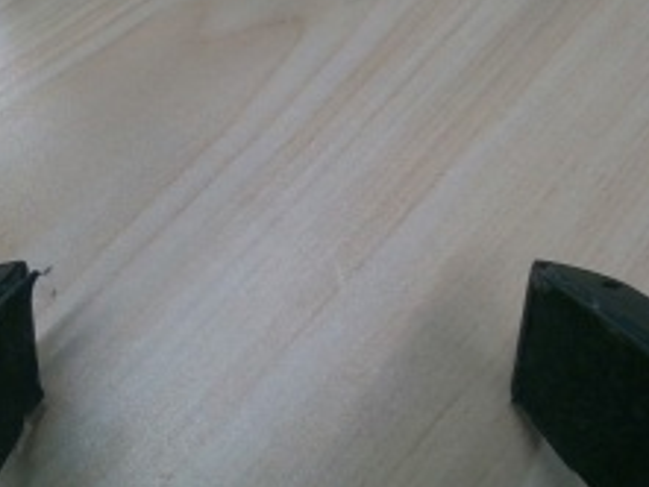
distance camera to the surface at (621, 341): 75 mm
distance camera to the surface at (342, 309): 113 mm
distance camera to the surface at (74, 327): 104 mm
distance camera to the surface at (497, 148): 137 mm
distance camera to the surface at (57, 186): 117 mm
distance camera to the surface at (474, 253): 123 mm
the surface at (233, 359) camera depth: 106 mm
